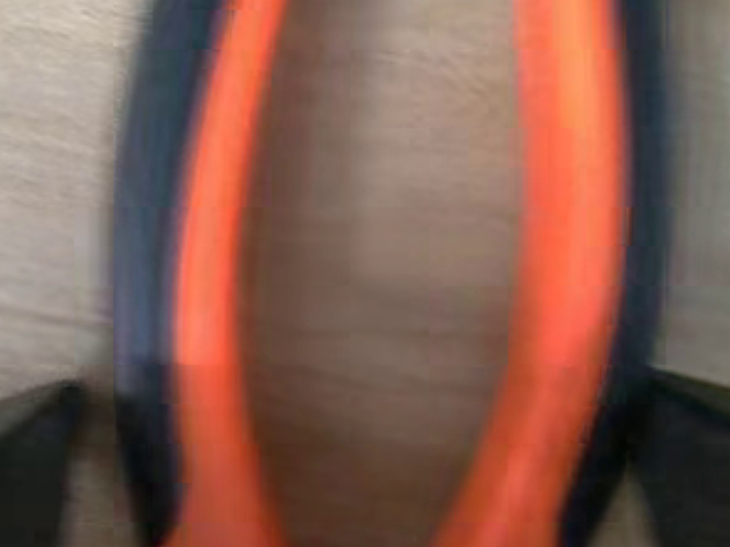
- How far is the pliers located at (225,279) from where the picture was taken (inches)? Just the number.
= 3.6
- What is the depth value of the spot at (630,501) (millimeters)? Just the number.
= 107
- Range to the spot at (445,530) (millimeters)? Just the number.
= 97
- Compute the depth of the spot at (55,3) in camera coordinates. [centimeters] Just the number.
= 10.3
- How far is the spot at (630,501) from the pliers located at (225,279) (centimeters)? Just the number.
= 5.1
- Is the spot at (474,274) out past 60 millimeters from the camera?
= yes
